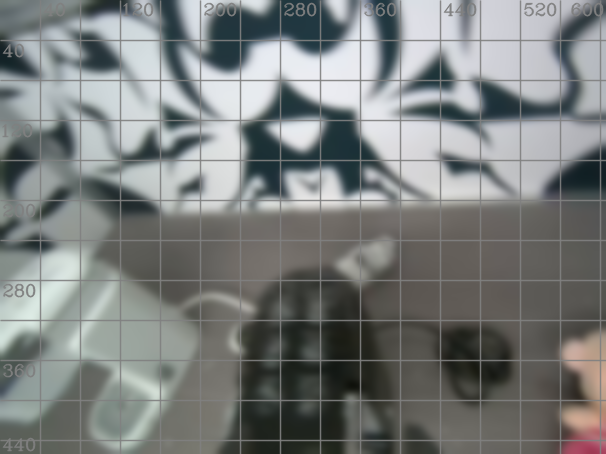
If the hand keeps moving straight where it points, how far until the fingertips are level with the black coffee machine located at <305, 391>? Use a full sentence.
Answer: The forward offset of the black coffee machine located at <305, 391> from the gripper's fingertips along the gripper's pointing direction is 0.089 m.
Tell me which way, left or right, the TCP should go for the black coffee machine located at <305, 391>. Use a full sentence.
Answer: Relative to my fingers, the black coffee machine located at <305, 391> is on my left.
